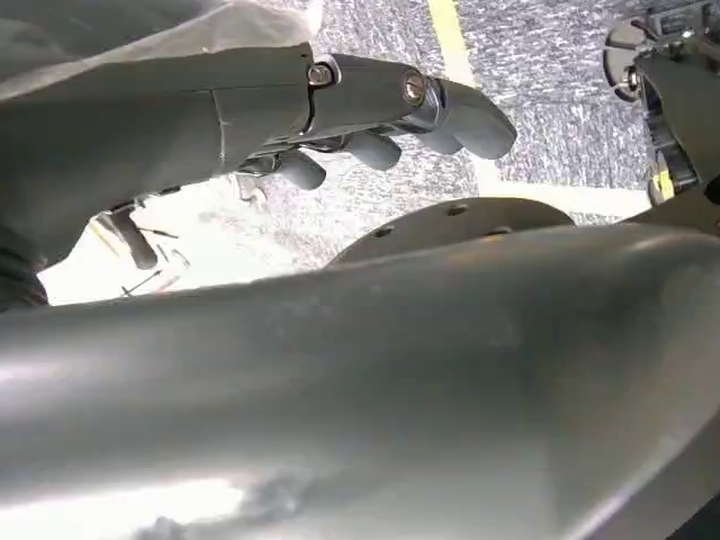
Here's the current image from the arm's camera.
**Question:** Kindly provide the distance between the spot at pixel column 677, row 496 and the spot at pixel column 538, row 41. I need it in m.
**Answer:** Roughly 0.615 m in a straight line.

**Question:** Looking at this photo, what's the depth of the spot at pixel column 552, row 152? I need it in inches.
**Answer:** Looks like 28.9 in.

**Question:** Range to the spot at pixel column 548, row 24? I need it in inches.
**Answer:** Depth: 24.4 in.

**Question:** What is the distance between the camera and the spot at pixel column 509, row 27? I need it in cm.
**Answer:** Close to 65.7 cm.

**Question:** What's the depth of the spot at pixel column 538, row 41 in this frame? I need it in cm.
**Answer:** 64.3 cm, roughly.

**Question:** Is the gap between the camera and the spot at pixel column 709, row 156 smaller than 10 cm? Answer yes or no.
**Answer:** no

